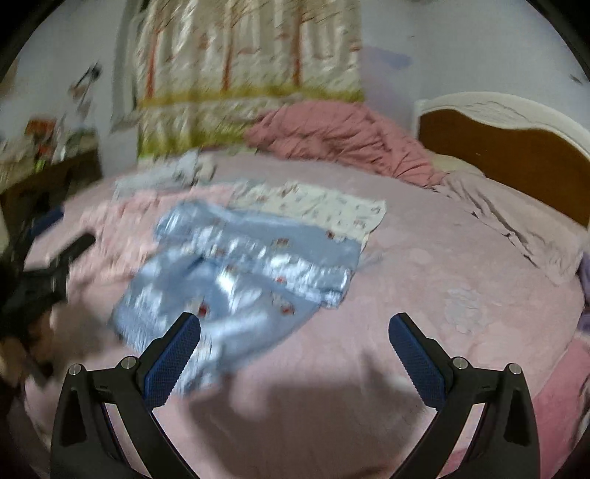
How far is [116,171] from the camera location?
125.9cm

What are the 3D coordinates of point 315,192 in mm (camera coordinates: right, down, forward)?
(53, -143, 568)

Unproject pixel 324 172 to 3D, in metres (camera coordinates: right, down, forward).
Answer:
(0.106, -0.270, 0.774)

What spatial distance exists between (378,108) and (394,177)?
86.7 cm

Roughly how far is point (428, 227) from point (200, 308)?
449mm

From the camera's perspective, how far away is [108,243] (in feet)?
1.078

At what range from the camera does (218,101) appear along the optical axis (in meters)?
1.117

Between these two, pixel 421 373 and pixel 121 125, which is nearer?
pixel 421 373

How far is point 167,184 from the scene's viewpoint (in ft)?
1.860

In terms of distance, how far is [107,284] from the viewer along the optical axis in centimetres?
24.5

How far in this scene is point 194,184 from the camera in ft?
1.980

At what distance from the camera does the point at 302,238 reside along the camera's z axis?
32.5 cm

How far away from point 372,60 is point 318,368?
1.707 metres

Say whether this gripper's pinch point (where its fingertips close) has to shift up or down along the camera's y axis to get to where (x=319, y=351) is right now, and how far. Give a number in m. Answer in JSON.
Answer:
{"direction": "down", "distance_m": 0.056}

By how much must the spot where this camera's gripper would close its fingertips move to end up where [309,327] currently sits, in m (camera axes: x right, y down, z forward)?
(0.014, 0.040, 0.084)

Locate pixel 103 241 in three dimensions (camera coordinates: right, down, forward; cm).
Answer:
(-38.1, -1.3, 33.3)

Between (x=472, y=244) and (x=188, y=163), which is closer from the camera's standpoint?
(x=472, y=244)

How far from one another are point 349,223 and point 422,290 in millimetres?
201

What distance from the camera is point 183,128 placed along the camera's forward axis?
110.0cm

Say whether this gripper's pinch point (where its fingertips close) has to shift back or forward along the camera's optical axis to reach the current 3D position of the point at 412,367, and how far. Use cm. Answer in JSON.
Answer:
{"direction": "back", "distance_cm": 5.3}

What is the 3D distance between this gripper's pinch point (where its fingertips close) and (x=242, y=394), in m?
0.092

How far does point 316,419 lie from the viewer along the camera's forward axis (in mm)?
132

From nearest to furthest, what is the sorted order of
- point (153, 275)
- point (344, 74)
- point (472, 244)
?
point (153, 275), point (472, 244), point (344, 74)

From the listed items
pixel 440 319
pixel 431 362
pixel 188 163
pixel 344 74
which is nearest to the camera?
pixel 431 362

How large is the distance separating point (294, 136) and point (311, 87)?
49.0cm

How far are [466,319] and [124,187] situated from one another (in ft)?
2.734

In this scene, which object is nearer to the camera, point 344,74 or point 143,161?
point 143,161
